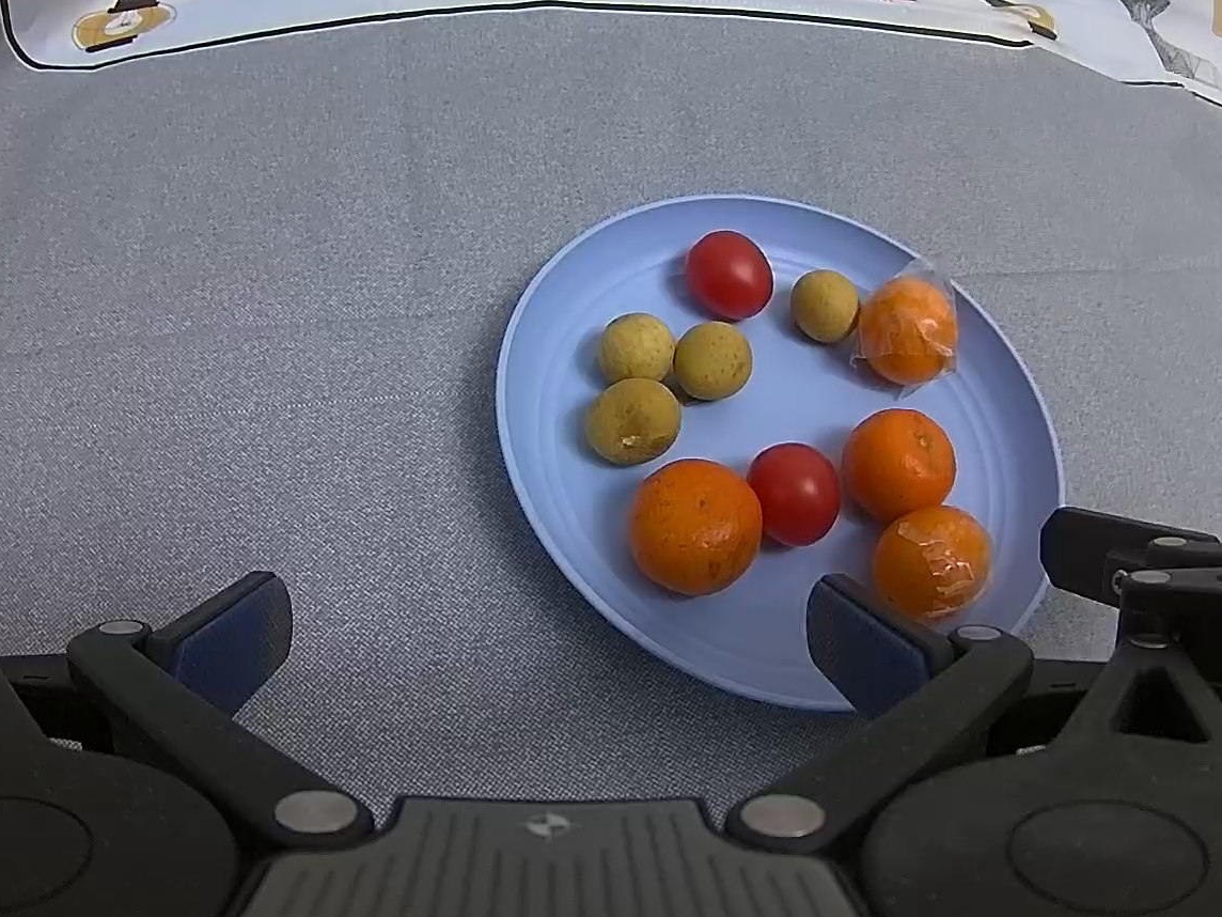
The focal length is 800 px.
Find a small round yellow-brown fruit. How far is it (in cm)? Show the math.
Pixel: (631, 419)
Opposite edges: (600, 455), (668, 388)
Apparent size = √((668 - 600)² + (455 - 388)²) = 95 px
Physical size ≈ 3.0 cm
Depth = focal length × physical size / apparent size = 800 × 3.0 / 95 = 25.3 cm
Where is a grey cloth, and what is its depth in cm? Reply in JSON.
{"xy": [62, 352], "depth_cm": 25.8}
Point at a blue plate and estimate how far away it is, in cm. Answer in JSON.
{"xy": [745, 636], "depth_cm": 21.9}
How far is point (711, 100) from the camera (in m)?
0.38
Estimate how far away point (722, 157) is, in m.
0.36
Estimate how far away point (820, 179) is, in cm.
35.2
